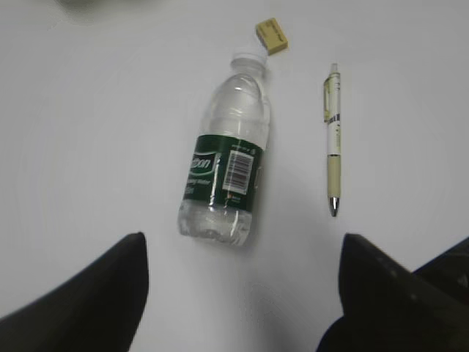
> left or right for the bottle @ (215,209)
Pretty sure it's left.
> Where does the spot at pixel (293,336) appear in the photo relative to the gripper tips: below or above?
In the photo, the spot at pixel (293,336) is below the gripper tips.
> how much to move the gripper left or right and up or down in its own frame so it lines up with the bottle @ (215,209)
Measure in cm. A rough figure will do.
Go 2 centimeters to the left and 5 centimeters down.
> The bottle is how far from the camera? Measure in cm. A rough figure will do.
The bottle sits about 27 centimeters away.
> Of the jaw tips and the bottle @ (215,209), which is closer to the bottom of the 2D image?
The jaw tips are closer to the bottom edge than the bottle @ (215,209).
